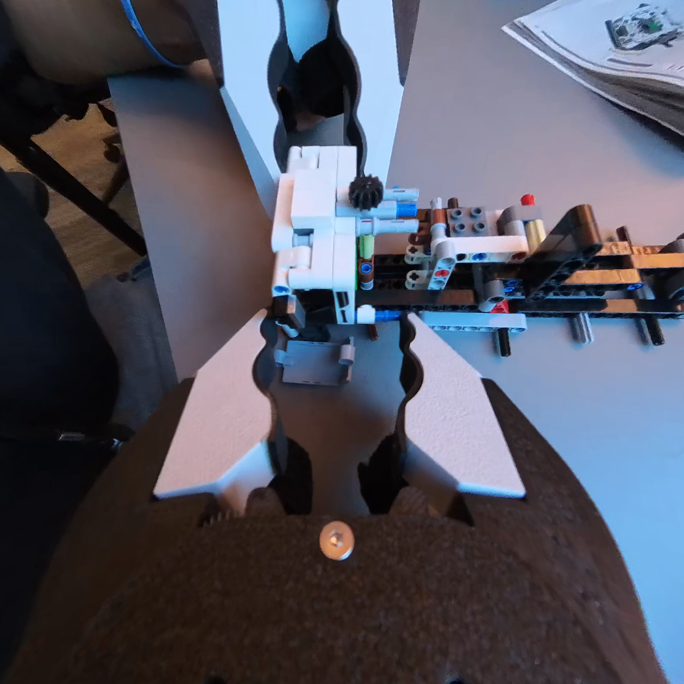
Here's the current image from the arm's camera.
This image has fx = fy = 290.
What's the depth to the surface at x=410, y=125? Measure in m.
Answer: 0.215 metres
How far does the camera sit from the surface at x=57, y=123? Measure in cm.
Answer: 144.4 centimetres
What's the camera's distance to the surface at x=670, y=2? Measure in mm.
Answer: 227 millimetres
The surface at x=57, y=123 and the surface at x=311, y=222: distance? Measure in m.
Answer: 2.212 metres
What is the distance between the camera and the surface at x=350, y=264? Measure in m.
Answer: 0.107 metres
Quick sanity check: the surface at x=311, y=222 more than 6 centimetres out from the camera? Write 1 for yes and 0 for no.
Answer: 1
